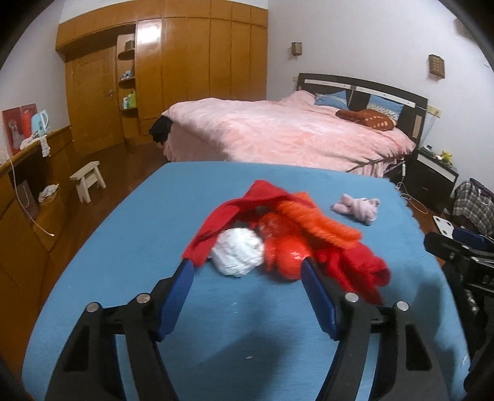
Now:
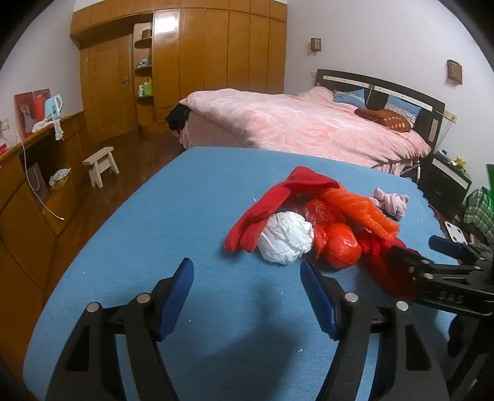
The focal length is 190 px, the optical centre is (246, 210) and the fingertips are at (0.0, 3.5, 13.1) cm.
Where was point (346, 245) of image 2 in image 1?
[293, 258]
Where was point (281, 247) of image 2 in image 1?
[231, 262]
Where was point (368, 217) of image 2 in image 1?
[317, 229]
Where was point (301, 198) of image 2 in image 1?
[261, 210]
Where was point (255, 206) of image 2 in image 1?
[204, 225]
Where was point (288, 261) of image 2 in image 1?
[240, 274]
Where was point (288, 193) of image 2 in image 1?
[235, 210]
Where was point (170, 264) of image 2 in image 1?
[146, 276]
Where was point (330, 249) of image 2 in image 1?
[279, 262]
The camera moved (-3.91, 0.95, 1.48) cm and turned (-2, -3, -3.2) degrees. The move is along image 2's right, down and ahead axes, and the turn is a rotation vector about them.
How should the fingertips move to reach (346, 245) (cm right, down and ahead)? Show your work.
In image 1: (293, 258)
Lens distortion: too large to triangulate
Estimated depth: about 15.2 cm
Right of the camera: about 9.0 cm
Down from the camera: about 3.1 cm
From the fingertips = (right, down, depth) - fingertips = (9.0, 3.1, 15.2) - (0.0, 3.5, 13.1) = (9.0, -0.4, 2.1) cm
Is that point where the fingertips would close? no
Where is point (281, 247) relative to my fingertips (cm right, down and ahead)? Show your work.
In image 1: (231, 262)
Lens distortion: small
With the camera's turn undone = (231, 262) rotated by (2, 3, 3.2) degrees = (238, 254)
Disparity in x = 238 - 281 = -43 px
Pixels from centre = 238 - 246 = -8 px
Depth = (focal length * move right - pixels from centre * move ahead) / disparity = (190 * (-3.91) - (-8) * 1.48) / (-43) = (-742.9 - (-11.84)) / (-43) = -731.06 / (-43) = 17.0 cm
Right of the camera: about 3.2 cm
Down from the camera: about 3.5 cm
From the fingertips = (right, down, depth) - fingertips = (3.2, 3.5, 17.0) - (0.0, 3.5, 13.1) = (3.2, 0.0, 3.9) cm
Is that point where the fingertips would close? no
